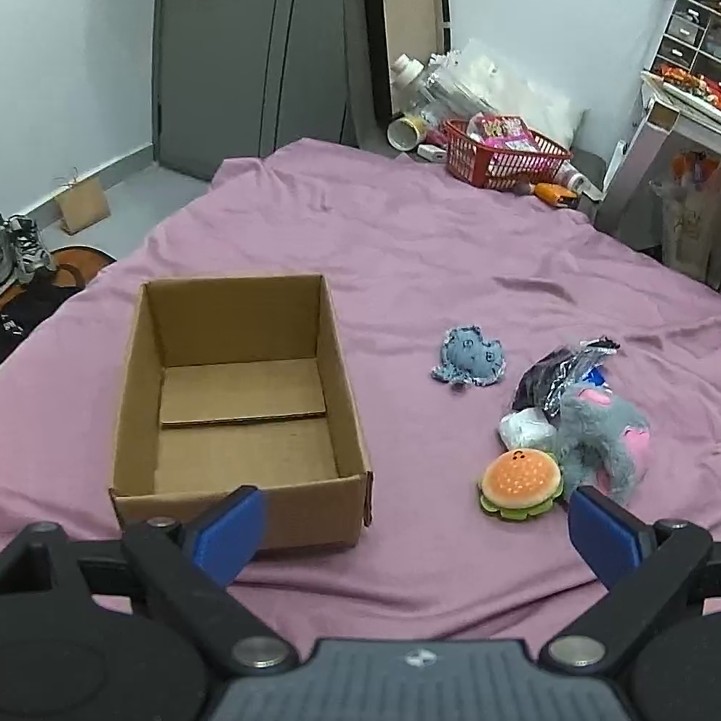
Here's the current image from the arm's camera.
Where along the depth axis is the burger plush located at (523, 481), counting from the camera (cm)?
approximately 39.4 cm
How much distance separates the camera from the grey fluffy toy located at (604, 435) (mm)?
approximately 382 mm
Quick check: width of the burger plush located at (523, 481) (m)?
approximately 0.063 m
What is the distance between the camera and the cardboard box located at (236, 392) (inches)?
approximately 17.6 in
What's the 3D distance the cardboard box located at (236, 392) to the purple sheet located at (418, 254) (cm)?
approximately 29.0 cm
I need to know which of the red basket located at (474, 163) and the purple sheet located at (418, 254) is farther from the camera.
the red basket
